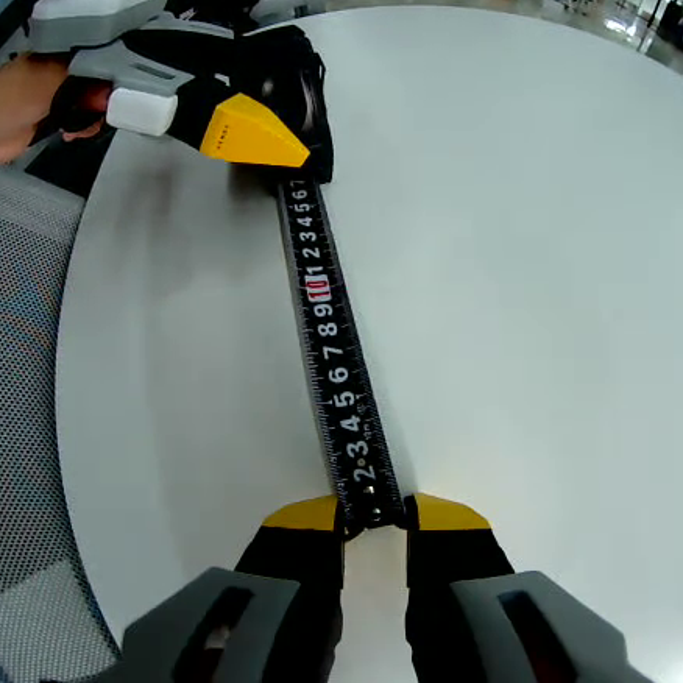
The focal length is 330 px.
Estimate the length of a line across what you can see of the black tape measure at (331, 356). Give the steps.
Physical size ~ 2.1 cm
Opposite edges: (304, 363), (360, 349)
Apparent size = sqrt((360 - 304)**2 + (363 - 349)**2) = 58 px
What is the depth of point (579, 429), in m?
0.129
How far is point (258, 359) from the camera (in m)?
0.146
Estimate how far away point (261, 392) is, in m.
0.141
